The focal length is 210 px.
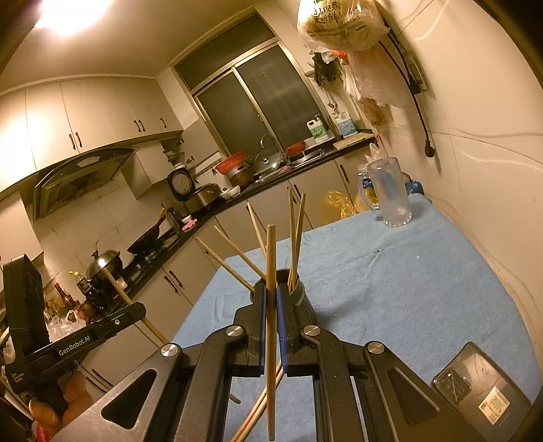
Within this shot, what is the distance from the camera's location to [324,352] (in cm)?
6.5

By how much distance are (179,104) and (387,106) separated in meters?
2.10

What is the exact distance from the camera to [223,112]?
1.91 metres

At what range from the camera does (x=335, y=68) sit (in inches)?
40.73

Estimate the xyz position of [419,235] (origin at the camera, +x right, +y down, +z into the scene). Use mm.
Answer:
(324, 2, 355)

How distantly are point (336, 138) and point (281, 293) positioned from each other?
74.01 inches

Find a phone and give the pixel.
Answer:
(482, 388)

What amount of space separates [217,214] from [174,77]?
1725mm

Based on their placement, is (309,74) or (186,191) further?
(186,191)

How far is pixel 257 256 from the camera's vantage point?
67.1 cm

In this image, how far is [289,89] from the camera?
1.68 m

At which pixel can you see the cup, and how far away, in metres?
(299,292), 0.286 metres

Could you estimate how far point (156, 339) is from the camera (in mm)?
927

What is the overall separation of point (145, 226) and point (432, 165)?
2.04m

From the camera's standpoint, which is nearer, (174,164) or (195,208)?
(195,208)

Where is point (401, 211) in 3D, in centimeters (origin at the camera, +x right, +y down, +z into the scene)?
(31.9, -5.4, 41.7)

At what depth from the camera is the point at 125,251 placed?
1.41 metres

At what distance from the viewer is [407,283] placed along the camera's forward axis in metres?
0.29

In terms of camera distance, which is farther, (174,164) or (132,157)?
(174,164)
